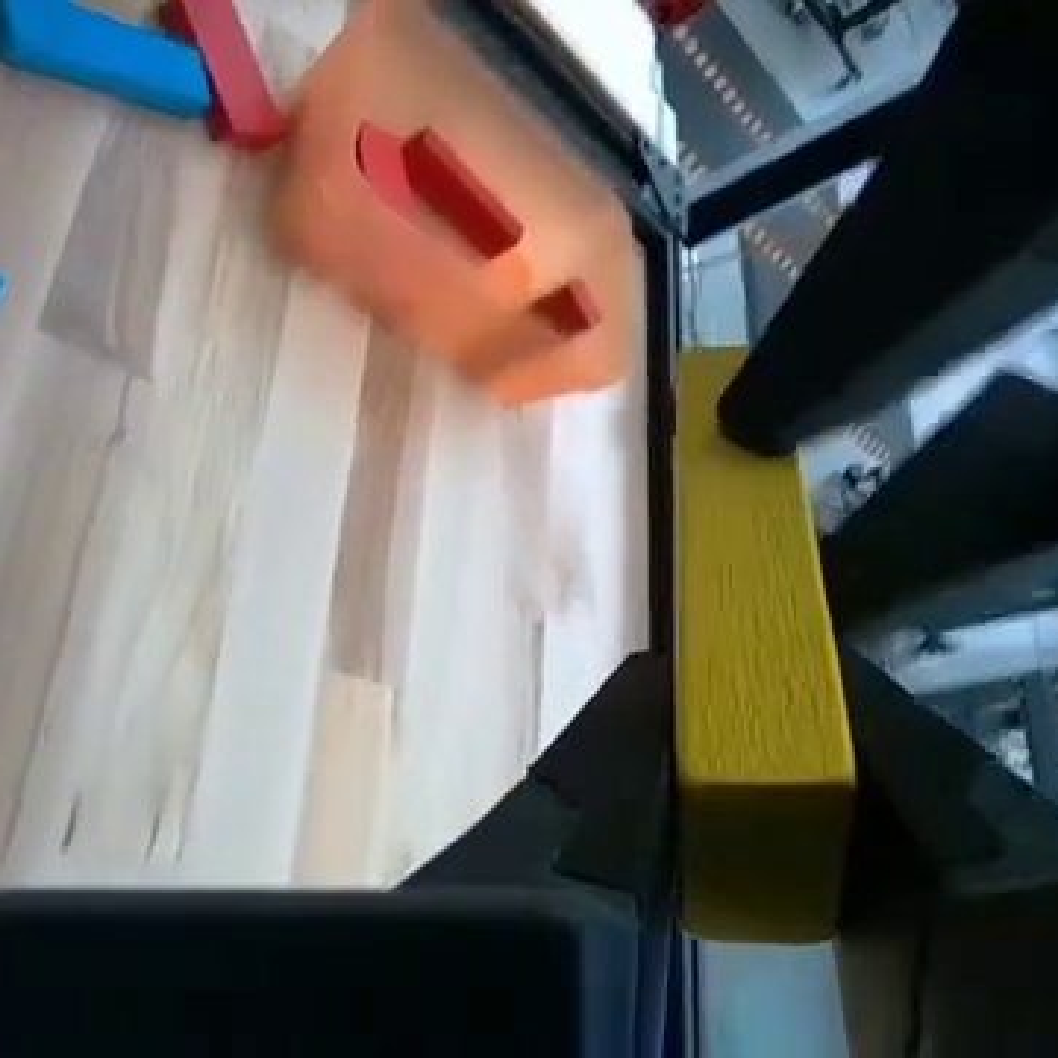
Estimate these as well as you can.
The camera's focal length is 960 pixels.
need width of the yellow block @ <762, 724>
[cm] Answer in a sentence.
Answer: The width across the yellow block @ <762, 724> works out to 1.5 centimetres.
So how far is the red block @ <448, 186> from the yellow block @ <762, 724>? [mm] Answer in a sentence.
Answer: distance from the red block @ <448, 186> to the yellow block @ <762, 724> is roughly 474 millimetres
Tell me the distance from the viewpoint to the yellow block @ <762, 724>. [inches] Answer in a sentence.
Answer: Measured from the camera, the yellow block @ <762, 724> is 3.3 inches away.
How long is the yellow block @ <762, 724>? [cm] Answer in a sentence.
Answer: A ruler laid along the yellow block @ <762, 724> would read about 5.4 centimetres.
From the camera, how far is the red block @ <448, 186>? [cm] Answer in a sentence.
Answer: The red block @ <448, 186> is at a depth of 50.1 centimetres.
